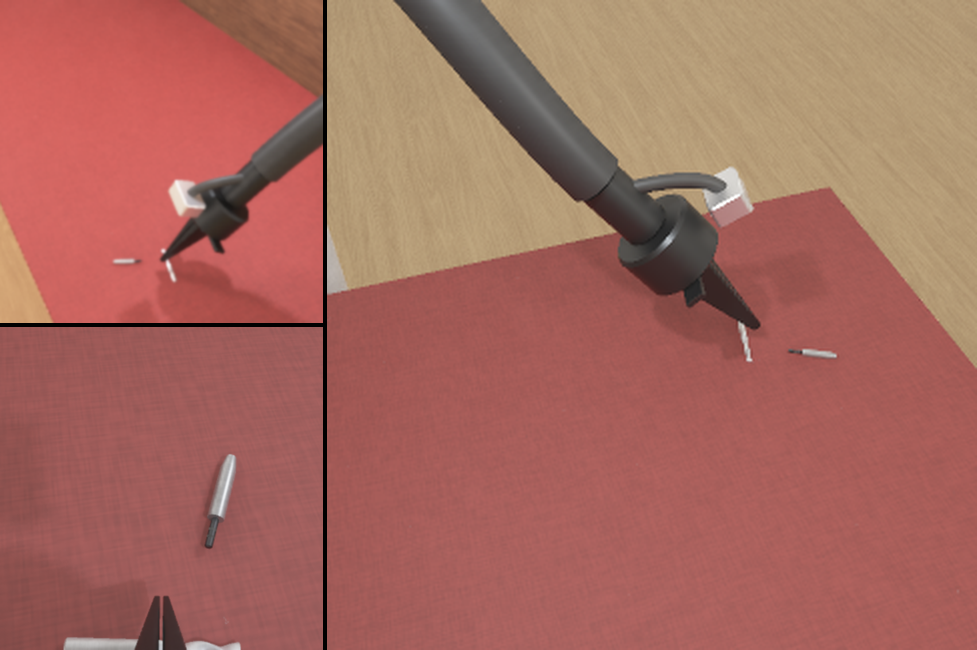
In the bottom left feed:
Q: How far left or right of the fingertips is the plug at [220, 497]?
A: Right 1.0 inches.
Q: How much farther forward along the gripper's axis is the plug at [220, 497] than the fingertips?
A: Roughly 1.7 inches.
